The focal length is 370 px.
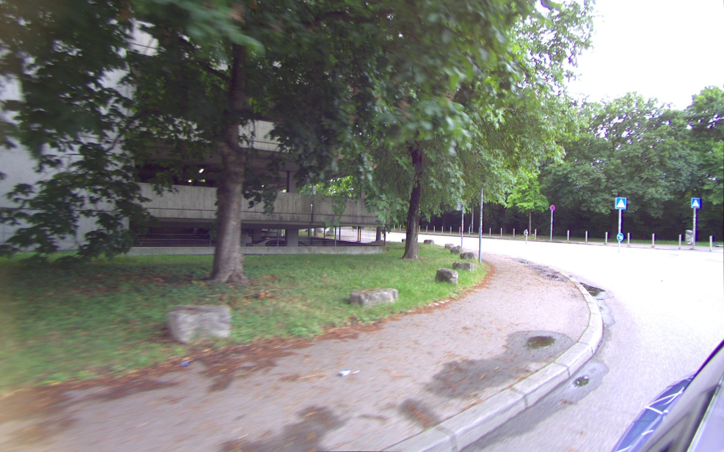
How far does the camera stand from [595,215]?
40.0 m

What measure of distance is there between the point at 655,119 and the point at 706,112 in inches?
131

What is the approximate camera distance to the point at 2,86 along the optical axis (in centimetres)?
381

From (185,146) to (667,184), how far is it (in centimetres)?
3454

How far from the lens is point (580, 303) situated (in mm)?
31752

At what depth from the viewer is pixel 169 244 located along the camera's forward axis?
14108mm

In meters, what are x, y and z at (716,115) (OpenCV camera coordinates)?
(28.19, -8.02, 29.40)

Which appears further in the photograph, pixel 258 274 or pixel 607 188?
pixel 607 188

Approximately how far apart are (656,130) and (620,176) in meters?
4.19

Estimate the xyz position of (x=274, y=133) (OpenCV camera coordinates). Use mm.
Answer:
(-1312, -1349, 5959)

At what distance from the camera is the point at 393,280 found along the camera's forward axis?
8.18m

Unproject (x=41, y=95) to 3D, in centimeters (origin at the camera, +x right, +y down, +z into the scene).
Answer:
(-321, -124, 380)

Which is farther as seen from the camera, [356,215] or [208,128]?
[356,215]

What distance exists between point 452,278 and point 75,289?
687 centimetres

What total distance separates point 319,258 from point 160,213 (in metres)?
6.65

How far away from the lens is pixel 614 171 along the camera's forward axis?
32.7 m

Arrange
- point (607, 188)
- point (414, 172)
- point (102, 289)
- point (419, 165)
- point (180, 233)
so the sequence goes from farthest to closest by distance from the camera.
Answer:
point (607, 188) → point (180, 233) → point (419, 165) → point (414, 172) → point (102, 289)

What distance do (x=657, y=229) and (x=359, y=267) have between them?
128ft

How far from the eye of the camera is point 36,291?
19.0 ft

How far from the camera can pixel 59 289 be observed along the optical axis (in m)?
6.06

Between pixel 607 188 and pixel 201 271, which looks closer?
pixel 201 271

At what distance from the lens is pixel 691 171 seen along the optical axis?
2871cm

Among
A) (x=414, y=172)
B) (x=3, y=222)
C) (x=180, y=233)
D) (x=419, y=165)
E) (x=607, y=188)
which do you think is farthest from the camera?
(x=607, y=188)
